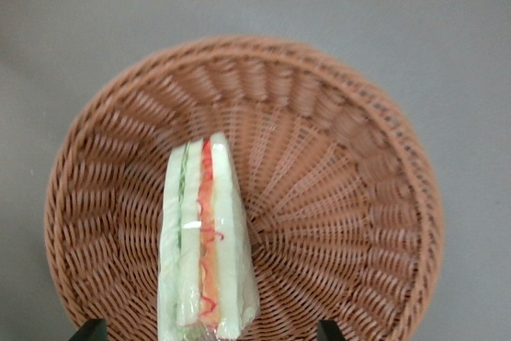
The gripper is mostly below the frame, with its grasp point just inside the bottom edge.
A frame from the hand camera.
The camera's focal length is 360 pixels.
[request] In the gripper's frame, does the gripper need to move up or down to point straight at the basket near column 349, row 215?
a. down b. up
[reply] b
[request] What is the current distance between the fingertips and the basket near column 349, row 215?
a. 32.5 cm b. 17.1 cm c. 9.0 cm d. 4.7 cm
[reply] b
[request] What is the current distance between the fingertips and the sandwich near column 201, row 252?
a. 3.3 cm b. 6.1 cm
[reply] b
